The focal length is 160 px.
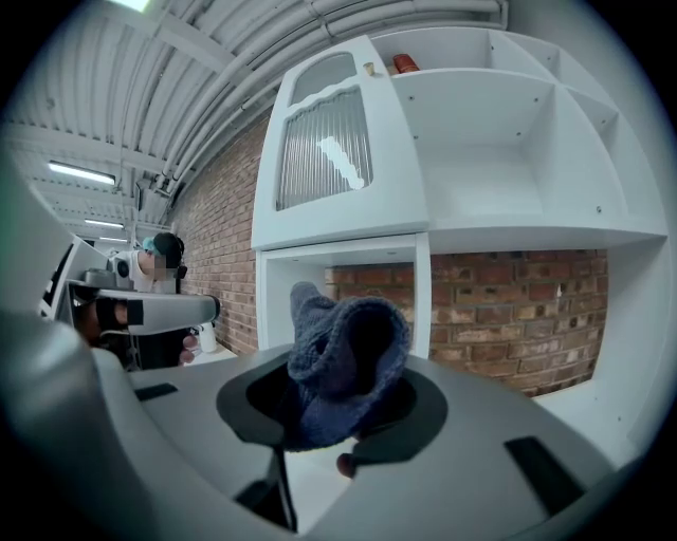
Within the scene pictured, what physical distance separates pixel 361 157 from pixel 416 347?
264 millimetres

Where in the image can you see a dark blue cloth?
(344, 354)

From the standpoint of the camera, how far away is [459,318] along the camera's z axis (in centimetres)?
38.6

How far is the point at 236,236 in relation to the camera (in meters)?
0.87

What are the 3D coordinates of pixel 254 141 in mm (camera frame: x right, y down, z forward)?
(-593, -916, 896)

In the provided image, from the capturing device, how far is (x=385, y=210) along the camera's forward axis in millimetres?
179

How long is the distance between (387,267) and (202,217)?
166.1 centimetres

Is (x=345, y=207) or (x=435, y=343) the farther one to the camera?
(x=435, y=343)

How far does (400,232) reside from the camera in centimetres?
18.4

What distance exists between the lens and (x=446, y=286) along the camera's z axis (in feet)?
1.34

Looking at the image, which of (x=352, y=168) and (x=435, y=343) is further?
(x=435, y=343)

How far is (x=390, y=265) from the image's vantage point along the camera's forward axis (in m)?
0.48

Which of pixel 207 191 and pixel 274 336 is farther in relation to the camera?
pixel 207 191

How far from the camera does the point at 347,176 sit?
0.21m

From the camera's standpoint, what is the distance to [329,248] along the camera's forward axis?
0.752 ft

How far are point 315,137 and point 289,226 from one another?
174 millimetres

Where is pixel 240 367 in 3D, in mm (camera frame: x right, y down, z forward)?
(-45, 47, 61)

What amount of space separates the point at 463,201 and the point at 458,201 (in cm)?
1.4
